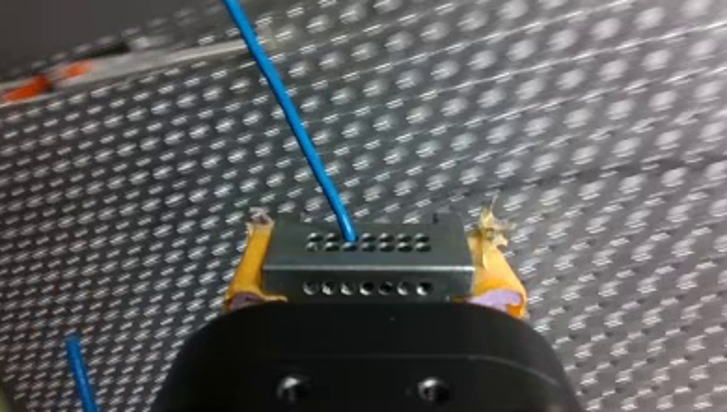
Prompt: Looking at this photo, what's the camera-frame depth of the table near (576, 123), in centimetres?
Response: 31.2 cm

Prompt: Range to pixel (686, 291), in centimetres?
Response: 32.6 cm

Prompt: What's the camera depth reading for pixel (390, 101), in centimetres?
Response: 33.7 cm

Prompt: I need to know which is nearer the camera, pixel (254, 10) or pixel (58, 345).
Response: pixel (254, 10)

